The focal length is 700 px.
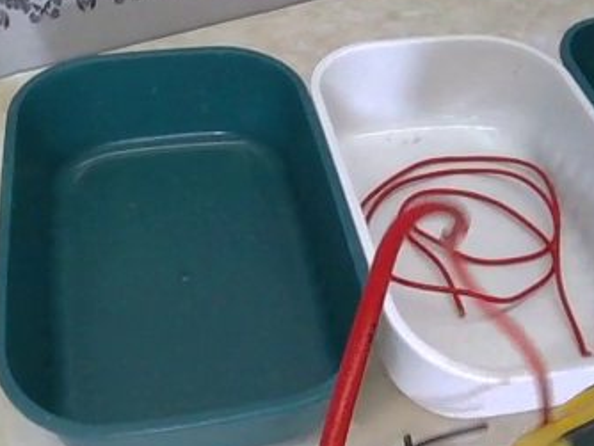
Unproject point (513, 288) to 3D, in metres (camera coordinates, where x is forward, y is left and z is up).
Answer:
(0.399, -0.125, -0.038)

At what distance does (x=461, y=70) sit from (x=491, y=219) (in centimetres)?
10.3

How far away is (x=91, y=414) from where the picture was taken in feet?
1.093

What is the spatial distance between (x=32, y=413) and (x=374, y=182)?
260 mm

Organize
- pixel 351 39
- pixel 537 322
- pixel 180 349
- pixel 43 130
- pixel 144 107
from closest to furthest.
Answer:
1. pixel 180 349
2. pixel 537 322
3. pixel 43 130
4. pixel 144 107
5. pixel 351 39

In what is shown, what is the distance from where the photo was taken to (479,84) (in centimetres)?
47.4

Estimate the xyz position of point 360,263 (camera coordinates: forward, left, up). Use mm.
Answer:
(324, -29, -19)

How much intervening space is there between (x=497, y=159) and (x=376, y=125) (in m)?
0.084

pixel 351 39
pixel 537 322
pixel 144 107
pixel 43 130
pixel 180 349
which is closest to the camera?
pixel 180 349

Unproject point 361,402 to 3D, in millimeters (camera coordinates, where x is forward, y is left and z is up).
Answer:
(348, -33, -91)

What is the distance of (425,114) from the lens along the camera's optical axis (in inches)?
19.12

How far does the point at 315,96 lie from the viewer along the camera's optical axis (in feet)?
1.331

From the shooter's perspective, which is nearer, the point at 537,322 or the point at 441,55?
the point at 537,322

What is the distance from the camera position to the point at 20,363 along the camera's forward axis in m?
0.295

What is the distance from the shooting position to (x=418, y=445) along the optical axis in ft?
1.095

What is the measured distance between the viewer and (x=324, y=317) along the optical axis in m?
0.372

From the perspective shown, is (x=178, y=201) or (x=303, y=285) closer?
(x=303, y=285)

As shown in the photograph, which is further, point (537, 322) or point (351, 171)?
point (351, 171)

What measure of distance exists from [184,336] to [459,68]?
25.1 centimetres

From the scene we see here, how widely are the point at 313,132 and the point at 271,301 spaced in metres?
0.095

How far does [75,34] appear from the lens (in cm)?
51.8

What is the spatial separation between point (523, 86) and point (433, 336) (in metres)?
0.190

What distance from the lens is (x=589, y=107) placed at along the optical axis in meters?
0.413
